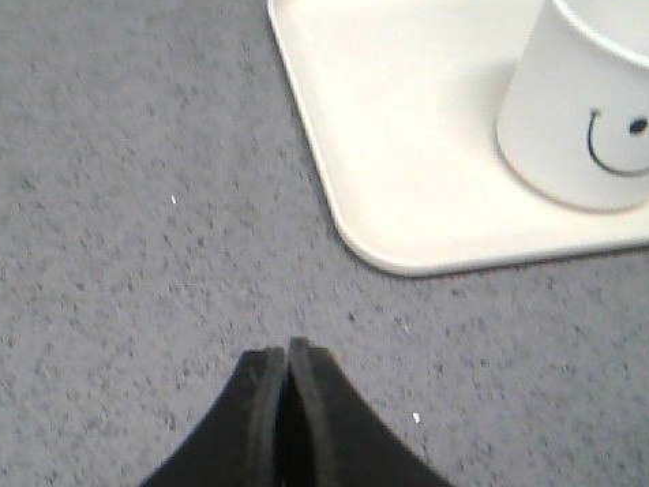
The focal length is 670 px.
Q: For the spot at (387,45) and the spot at (375,370), how much farther from the camera is the first? Report lengths in m. No need to be exact.
A: 0.13 m.
Q: what is distance of the spot at (341,218) to the camera
Report lengths in m. No need to be exact.
A: 0.30 m.
Q: is the spot at (446,303) nearer to camera compared to the spot at (228,10)
Write 1 for yes and 0 for no.
A: 1
